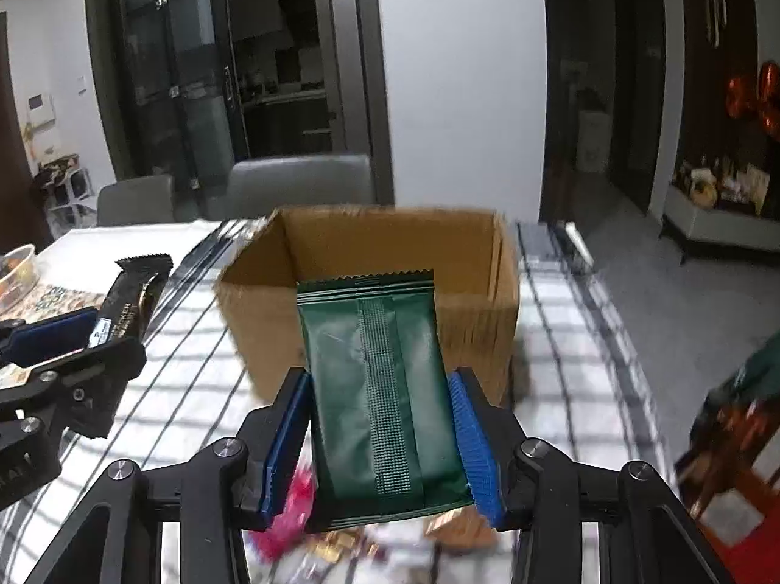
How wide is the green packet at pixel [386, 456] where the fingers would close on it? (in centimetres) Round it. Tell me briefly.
4 centimeters, roughly.
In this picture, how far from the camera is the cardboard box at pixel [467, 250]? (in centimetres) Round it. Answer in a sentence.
The cardboard box at pixel [467, 250] sits about 37 centimeters away.
